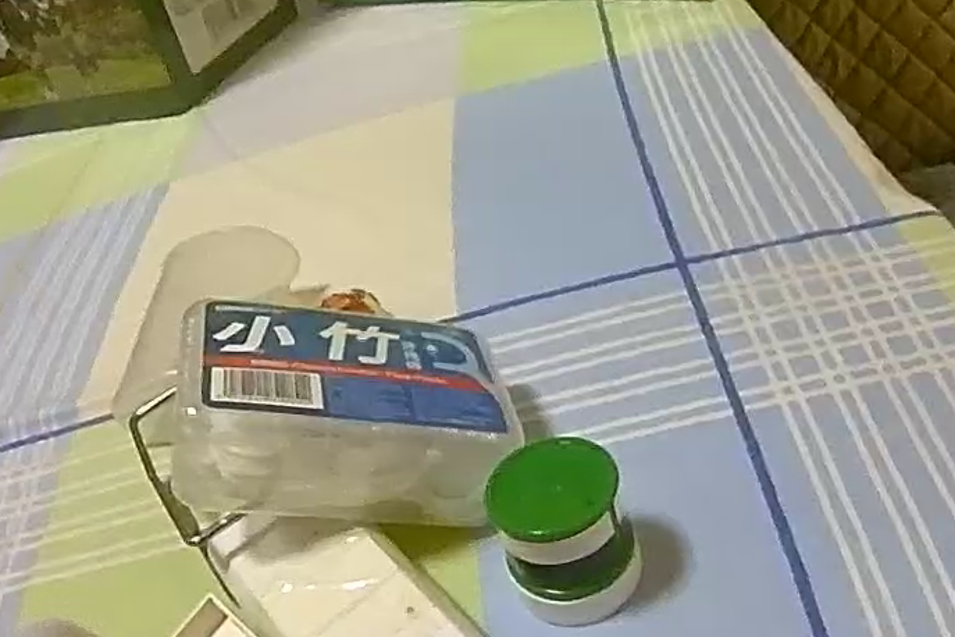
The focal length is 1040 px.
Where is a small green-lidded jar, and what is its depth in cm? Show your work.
Position in the image: (570, 547)
Opposite edges: (539, 442), (588, 623)
Span in pixels = √((588 − 539)² + (623 − 442)²) = 188 px
True span ≈ 4.4 cm
Depth = focal length × true span / span in pixels = 1040 × 4.4 / 188 = 24.3 cm
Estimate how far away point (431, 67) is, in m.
0.495
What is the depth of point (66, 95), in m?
0.542
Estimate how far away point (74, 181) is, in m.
0.506
